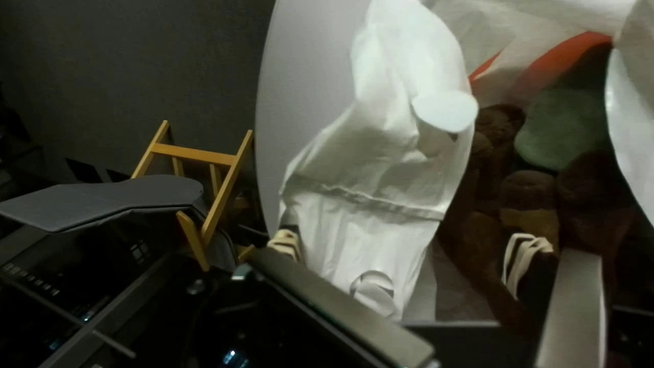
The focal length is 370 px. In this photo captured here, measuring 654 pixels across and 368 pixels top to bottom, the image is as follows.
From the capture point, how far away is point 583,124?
0.189m

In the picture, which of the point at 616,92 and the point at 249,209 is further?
the point at 249,209

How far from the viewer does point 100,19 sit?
2009 mm

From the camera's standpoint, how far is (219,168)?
1.991 meters

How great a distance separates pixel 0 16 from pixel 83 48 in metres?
0.799

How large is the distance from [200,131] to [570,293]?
2200 mm

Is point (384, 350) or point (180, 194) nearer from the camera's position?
point (384, 350)

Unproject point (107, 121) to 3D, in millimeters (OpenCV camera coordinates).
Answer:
(-1505, -439, 2547)

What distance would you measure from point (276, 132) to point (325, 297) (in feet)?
0.886

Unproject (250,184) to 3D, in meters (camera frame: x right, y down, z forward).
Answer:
(-0.429, -0.007, 2.043)

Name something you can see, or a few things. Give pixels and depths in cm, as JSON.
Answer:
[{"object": "brown-tan moose", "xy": [529, 189], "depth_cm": 19.7}]

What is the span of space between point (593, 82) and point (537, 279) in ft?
0.383

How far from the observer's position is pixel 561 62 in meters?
0.196

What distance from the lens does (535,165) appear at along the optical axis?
0.203 m

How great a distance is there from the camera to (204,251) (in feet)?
5.745

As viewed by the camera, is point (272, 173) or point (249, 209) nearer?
point (272, 173)

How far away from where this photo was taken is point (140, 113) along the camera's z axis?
7.589ft

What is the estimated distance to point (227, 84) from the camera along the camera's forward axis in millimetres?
1833
